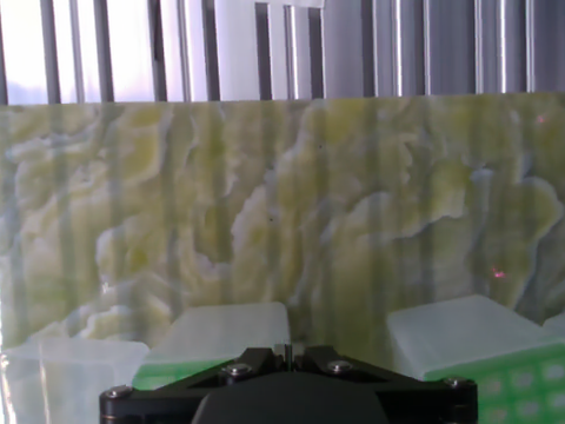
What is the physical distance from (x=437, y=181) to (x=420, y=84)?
76 mm

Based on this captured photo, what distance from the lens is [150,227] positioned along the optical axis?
0.41m

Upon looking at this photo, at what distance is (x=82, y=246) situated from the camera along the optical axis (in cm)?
41.4

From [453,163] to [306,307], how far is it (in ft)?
0.53

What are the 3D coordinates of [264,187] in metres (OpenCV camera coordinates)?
(-0.014, -0.019, 0.410)

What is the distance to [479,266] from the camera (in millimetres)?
414

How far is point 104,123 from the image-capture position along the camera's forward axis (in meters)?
0.41

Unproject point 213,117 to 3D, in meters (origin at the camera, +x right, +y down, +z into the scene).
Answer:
(-0.052, -0.072, 0.405)

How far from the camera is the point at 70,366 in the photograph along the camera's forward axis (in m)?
0.42

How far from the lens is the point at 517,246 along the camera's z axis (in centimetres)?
41.2

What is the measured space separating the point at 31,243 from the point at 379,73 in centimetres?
29.6

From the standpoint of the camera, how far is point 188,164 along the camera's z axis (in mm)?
408

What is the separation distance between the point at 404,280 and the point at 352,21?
0.666ft

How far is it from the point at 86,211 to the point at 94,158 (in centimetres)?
4.1

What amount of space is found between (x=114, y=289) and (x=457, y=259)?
268 mm

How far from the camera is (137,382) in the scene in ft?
0.94

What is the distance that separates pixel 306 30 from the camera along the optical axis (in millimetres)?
401

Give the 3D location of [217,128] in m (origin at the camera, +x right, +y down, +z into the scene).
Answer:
(-0.050, -0.063, 0.405)
